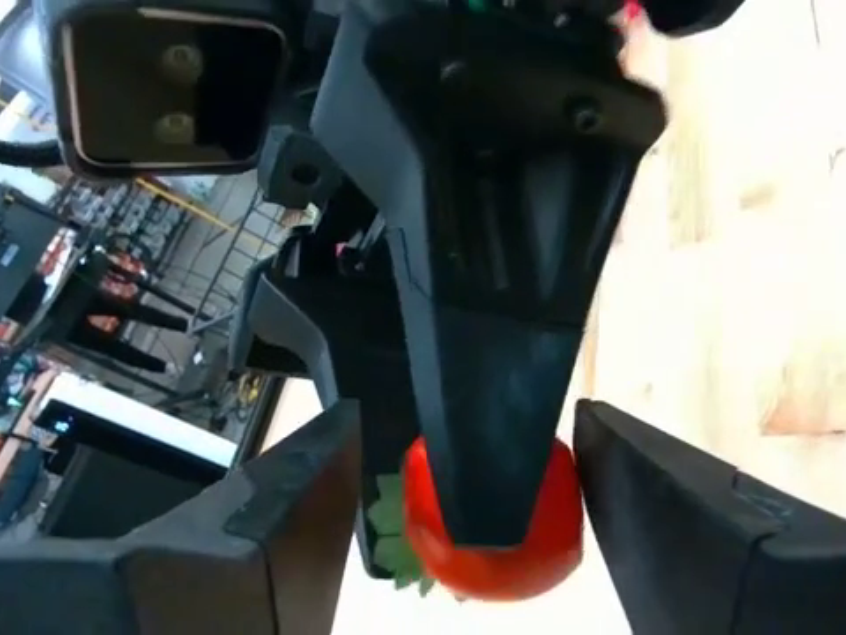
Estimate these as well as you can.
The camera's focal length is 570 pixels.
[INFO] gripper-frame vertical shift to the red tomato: 1.6 cm down.
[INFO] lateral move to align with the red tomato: 0.4 cm to the right.
